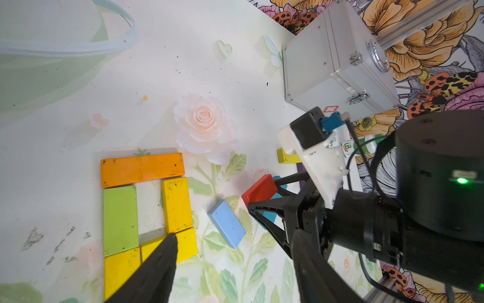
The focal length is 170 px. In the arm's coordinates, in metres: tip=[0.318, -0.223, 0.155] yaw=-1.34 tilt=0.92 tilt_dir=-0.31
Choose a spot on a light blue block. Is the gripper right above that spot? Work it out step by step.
Light blue block: pixel (226, 222)
Going straight down, the gripper lands at: (173, 220)
Gap right in the image ≈ 0.073 m
Gap up in the image ≈ -0.007 m
Image right, in the arm's axes = (cos(yaw), sin(yaw)) = (cos(-1.34), sin(-1.34)) = (0.229, -0.973)
Image up, in the arm's axes = (-sin(yaw), cos(yaw)) = (0.973, 0.229)
Move = gap right × image right + gap up × image up = 0.073 × (0.229, -0.973) + (-0.007) × (0.973, 0.229) = (0.010, -0.073) m
Goal = tip + move = (0.318, -0.223) + (0.010, -0.073) = (0.328, -0.296) m
Length of the move = √(0.010² + (-0.073)²) = 0.074 m
Lined up (within 0.02 m)? 0.074 ≥ 0.02, so no
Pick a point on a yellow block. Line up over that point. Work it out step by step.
Yellow block: pixel (177, 205)
Going straight down, the gripper lands at: (173, 220)
Gap right in the image ≈ 0.003 m
Gap up in the image ≈ 0.017 m
Image right, in the arm's axes = (cos(yaw), sin(yaw)) = (cos(-1.34), sin(-1.34)) = (0.229, -0.973)
Image up, in the arm's axes = (-sin(yaw), cos(yaw)) = (0.973, 0.229)
Move = gap right × image right + gap up × image up = 0.003 × (0.229, -0.973) + 0.017 × (0.973, 0.229) = (0.017, 0.001) m
Goal = tip + move = (0.318, -0.223) + (0.017, 0.001) = (0.335, -0.222) m
Length of the move = √(0.017² + 0.001²) = 0.017 m
Lined up before the move (within 0.02 m)? 0.017 < 0.02, so yes
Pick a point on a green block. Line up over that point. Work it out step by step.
Green block: pixel (120, 220)
Going straight down, the gripper lands at: (173, 220)
Gap right in the image ≈ -0.054 m
Gap up in the image ≈ 0.003 m
Image right, in the arm's axes = (cos(yaw), sin(yaw)) = (cos(-1.34), sin(-1.34)) = (0.229, -0.973)
Image up, in the arm's axes = (-sin(yaw), cos(yaw)) = (0.973, 0.229)
Move = gap right × image right + gap up × image up = -0.054 × (0.229, -0.973) + 0.003 × (0.973, 0.229) = (-0.009, 0.053) m
Goal = tip + move = (0.318, -0.223) + (-0.009, 0.053) = (0.309, -0.170) m
Length of the move = √((-0.009)² + 0.053²) = 0.054 m
Lined up before the move (within 0.02 m)? 0.054 ≥ 0.02, so no
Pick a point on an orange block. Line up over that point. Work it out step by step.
Orange block: pixel (141, 169)
Going straight down, the gripper lands at: (173, 220)
Gap right in the image ≈ -0.041 m
Gap up in the image ≈ 0.054 m
Image right, in the arm's axes = (cos(yaw), sin(yaw)) = (cos(-1.34), sin(-1.34)) = (0.229, -0.973)
Image up, in the arm's axes = (-sin(yaw), cos(yaw)) = (0.973, 0.229)
Move = gap right × image right + gap up × image up = -0.041 × (0.229, -0.973) + 0.054 × (0.973, 0.229) = (0.043, 0.052) m
Goal = tip + move = (0.318, -0.223) + (0.043, 0.052) = (0.361, -0.171) m
Length of the move = √(0.043² + 0.052²) = 0.067 m
Lined up before the move (within 0.02 m)? 0.067 ≥ 0.02, so no
